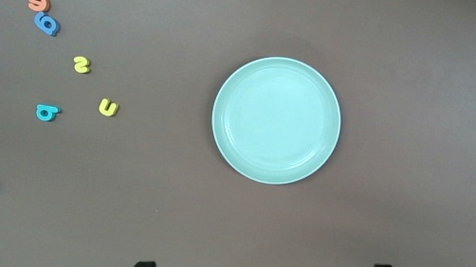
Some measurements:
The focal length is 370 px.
Side to side, the width of the blue plate seen at (276, 113) is about 7.8 inches.
Judging by eye, the blue plate seen at (276, 113) is 23.1 inches from the camera.
